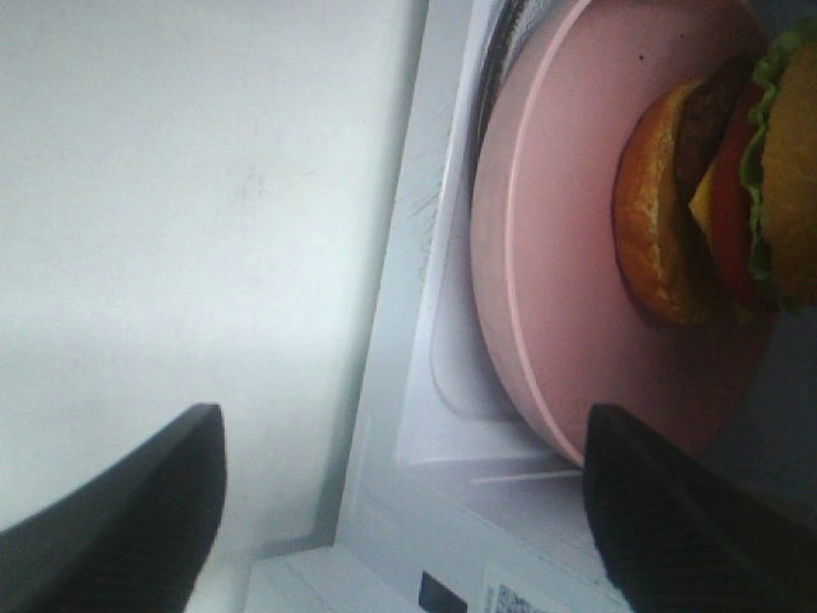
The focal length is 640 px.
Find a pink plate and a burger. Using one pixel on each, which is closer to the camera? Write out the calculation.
Pink plate: pixel (575, 345), depth: about 26.3 cm
Burger: pixel (716, 190), depth: about 23.0 cm
Depths: 23.0 < 26.3
Answer: burger
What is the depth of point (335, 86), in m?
0.25
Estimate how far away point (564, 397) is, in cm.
25.6
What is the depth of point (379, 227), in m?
0.27
